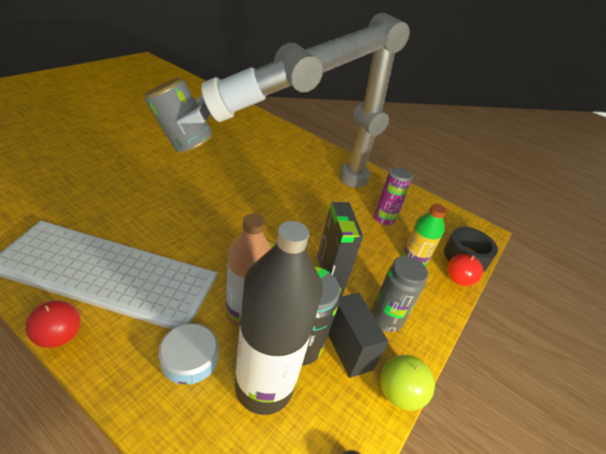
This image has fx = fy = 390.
Query: The box located at (357, 336) — depth, in millimetres? A rough figure will do. Tell me briefly.
Result: About 572 millimeters.
Query: How far back from the lens is the jar located at (399, 293), in millimetres? A rough figure will do. Tell me briefly.
Result: Around 621 millimeters.
Query: what depth is the can located at (188, 353) at
Report lengths in millimetres. A rough figure will do. Tell me briefly.
Result: About 564 millimeters from the camera.
Query: In three-dimensional space, how far apart are pixel (498, 268) and the can located at (188, 353), in millimetres? A rough figure will do. Tell me briefly.
Result: approx 1723 millimeters
Query: How far is pixel (126, 231) from me, looking through this camera, in millimetres? A rough figure will do. Tell me briefly.
Result: 776 millimeters.
Query: Estimate depth: pixel (185, 265). Report lengths in millimetres. A rough figure will do. Tell me briefly.
Result: It's roughly 710 millimeters from the lens.
Query: Depth of pixel (318, 259) from the viewer, in millimetres? A rough figure will do. Tell me briefly.
Result: Close to 748 millimeters.
Query: Pixel (26, 224) or pixel (498, 268), farther from camera? Tell me briefly.
Result: Looks like pixel (498, 268).
